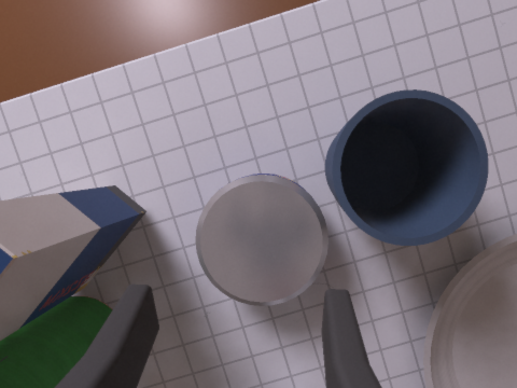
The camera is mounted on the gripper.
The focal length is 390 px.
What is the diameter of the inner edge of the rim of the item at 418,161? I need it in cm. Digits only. 7.0
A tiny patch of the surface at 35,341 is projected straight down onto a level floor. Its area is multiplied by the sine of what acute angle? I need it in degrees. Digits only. 0
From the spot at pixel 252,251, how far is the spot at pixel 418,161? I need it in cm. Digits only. 13.1
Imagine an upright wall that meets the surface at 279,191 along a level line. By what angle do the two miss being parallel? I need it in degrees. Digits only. 89
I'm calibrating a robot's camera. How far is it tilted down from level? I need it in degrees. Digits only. 84
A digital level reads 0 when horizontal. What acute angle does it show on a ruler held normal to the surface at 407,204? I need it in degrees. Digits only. 5
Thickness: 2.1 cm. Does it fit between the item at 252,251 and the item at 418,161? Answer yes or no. no
